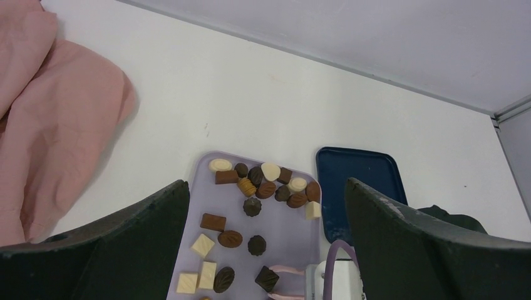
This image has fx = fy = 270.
As seen in the frame, on which horizontal side of the lilac tray at column 290, row 232 are the fingertips? left
Camera directions only: what left/right, up/down and forward/back move takes the lilac tray at column 290, row 232 to the chocolate at column 213, row 222? (Unit: cm) left 11.7, up 2.8, back 4.1
